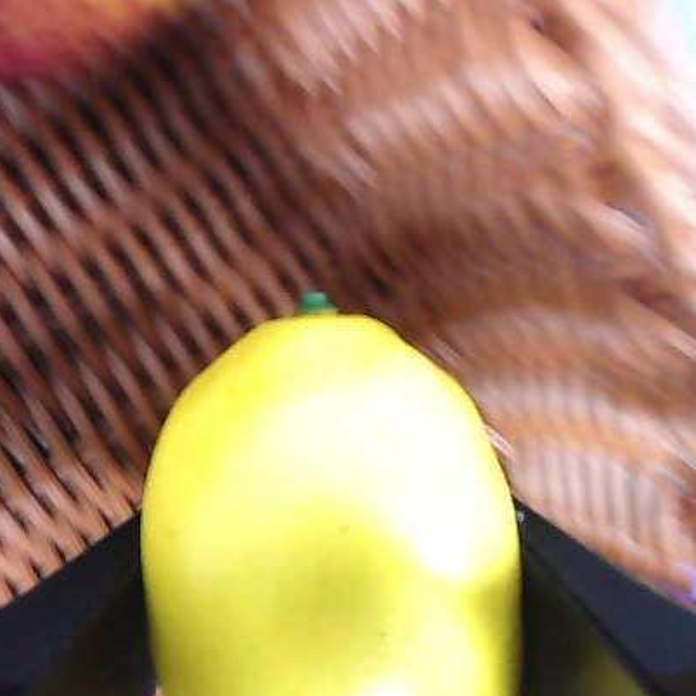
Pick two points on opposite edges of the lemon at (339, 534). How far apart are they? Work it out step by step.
Actual size: about 4.8 cm
Edges: (142, 534), (516, 534)
Size in pixels = 516 - 142 = 374 px
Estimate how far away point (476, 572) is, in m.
0.093
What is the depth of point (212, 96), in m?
0.147
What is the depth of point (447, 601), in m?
0.089
